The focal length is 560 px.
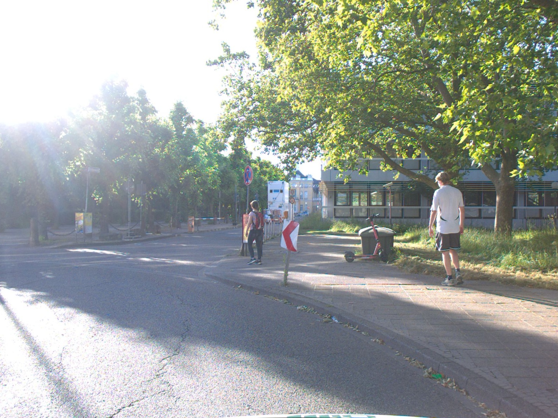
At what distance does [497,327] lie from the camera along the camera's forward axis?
21.4 ft

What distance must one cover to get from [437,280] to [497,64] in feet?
12.7

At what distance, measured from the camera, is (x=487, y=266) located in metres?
12.5

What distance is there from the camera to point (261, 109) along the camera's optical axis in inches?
1083

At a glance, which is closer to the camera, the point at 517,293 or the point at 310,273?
the point at 517,293

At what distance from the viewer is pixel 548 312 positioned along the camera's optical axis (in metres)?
7.36

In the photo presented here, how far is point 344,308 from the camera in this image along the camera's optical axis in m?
7.81

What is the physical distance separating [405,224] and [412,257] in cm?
2404

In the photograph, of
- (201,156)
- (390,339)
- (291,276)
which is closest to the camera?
(390,339)

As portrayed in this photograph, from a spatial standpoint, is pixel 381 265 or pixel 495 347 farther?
pixel 381 265

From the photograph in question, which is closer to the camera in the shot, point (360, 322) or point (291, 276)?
point (360, 322)

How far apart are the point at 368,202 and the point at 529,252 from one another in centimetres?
3192

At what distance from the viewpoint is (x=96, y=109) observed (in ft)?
107

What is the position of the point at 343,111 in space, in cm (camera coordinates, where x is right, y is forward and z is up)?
(198, 1721, 286)

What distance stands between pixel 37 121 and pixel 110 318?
18.4 m

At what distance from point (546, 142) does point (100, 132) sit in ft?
80.1

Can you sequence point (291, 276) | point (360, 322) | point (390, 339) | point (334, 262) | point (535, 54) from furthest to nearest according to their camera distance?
point (334, 262) → point (291, 276) → point (535, 54) → point (360, 322) → point (390, 339)

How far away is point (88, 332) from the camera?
23.1 ft

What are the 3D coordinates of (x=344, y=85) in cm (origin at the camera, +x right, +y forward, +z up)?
(337, 2875, 606)

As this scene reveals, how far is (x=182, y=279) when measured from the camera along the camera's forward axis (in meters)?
12.1

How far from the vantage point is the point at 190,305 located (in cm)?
889

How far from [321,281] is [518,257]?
5309 mm

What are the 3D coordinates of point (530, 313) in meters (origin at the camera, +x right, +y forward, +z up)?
(3.34, 7.35, -1.32)
